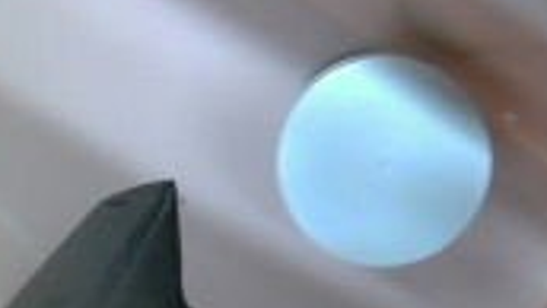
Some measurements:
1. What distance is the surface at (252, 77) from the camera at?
It's about 184 millimeters away.
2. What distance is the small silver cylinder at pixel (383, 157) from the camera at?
It's about 129 millimeters away.
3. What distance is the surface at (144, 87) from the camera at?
It's about 186 millimeters away.
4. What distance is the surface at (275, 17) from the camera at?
It's about 181 millimeters away.
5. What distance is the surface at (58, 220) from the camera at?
It's about 193 millimeters away.
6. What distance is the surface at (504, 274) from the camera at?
It's about 185 millimeters away.
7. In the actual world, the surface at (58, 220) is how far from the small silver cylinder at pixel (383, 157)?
approx 103 millimeters
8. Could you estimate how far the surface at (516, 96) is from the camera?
The surface at (516, 96) sits about 177 millimeters away.
